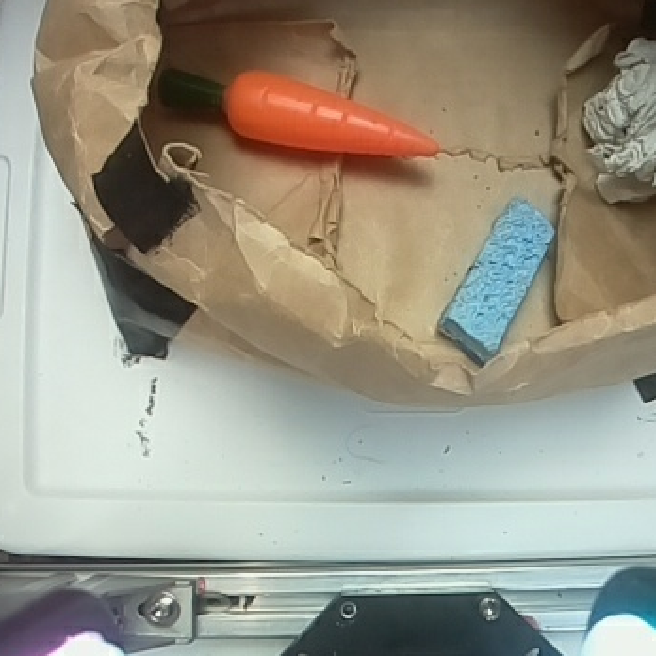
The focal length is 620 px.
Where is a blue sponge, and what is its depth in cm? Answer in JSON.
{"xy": [502, 279], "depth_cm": 26.4}
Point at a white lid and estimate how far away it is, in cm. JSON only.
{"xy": [404, 475], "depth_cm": 27.8}
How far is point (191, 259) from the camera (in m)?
0.173
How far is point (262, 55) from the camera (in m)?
0.285
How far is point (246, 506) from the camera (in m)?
0.279
